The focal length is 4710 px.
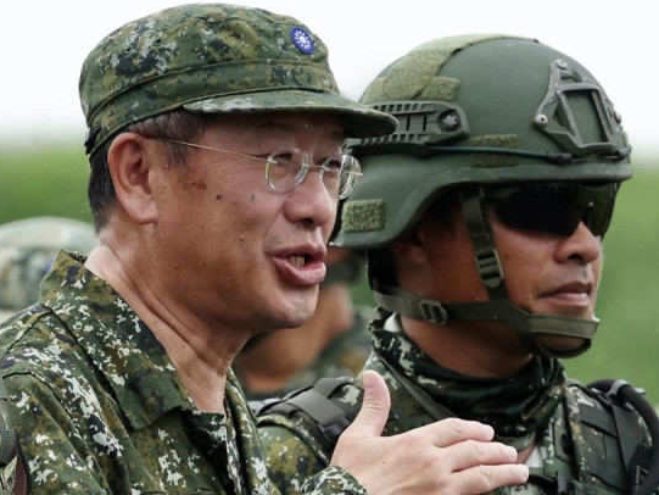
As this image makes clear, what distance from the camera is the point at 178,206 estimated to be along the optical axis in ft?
36.0

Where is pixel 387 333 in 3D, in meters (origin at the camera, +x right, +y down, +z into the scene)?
(0.16, 0.24, 13.13)

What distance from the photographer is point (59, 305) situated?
1092 cm

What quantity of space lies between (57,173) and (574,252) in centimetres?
2651

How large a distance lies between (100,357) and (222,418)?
36 cm

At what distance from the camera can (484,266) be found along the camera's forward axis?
500 inches

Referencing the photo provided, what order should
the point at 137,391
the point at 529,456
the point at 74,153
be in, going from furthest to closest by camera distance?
the point at 74,153, the point at 529,456, the point at 137,391

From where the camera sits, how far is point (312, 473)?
12.0 metres

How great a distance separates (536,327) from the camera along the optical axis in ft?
41.3

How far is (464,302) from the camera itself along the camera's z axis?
41.8ft

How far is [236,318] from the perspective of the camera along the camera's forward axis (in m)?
11.0

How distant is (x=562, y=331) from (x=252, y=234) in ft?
6.22

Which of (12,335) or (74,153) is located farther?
(74,153)

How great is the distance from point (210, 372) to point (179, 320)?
167 millimetres

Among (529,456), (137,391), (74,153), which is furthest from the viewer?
(74,153)

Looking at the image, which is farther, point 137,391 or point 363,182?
point 363,182

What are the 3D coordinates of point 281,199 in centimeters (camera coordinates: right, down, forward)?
(-11, -11, 1094)

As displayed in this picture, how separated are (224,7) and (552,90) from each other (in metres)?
2.03

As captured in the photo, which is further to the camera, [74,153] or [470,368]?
[74,153]

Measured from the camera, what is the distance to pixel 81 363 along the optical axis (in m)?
10.6

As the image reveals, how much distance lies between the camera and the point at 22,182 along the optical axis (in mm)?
38676

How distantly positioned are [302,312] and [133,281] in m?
0.42

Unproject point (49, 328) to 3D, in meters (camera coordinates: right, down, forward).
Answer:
(-0.64, 0.19, 10.78)
